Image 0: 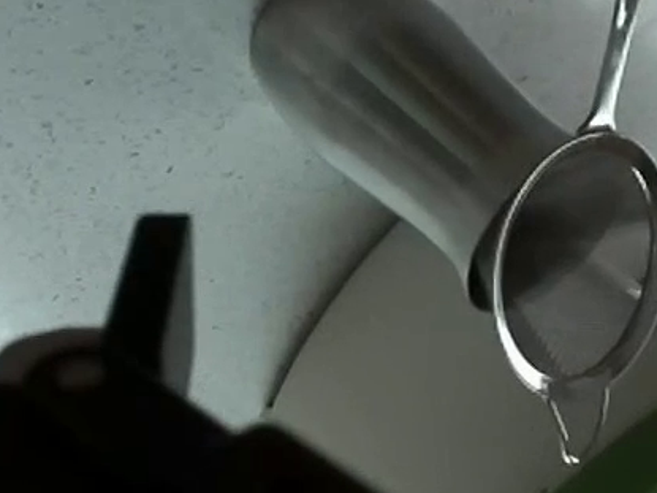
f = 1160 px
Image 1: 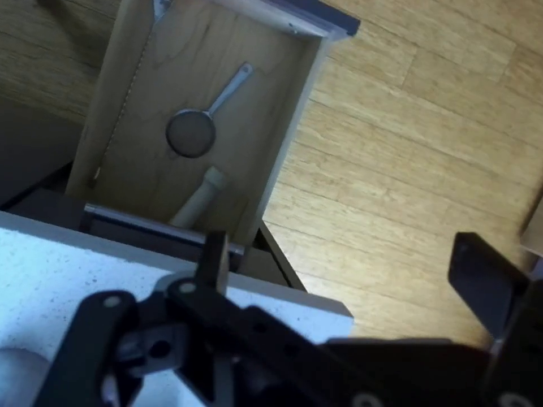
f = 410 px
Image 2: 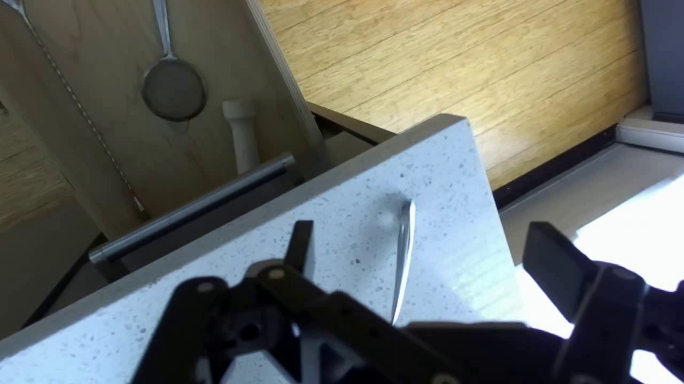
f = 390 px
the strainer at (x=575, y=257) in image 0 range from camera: 0.508 meters
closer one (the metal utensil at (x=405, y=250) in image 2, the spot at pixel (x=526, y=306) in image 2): the metal utensil at (x=405, y=250) in image 2
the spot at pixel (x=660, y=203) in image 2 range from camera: 1.176 meters
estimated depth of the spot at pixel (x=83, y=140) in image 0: 0.493 meters
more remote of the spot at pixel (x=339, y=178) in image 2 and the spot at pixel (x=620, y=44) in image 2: the spot at pixel (x=620, y=44) in image 2
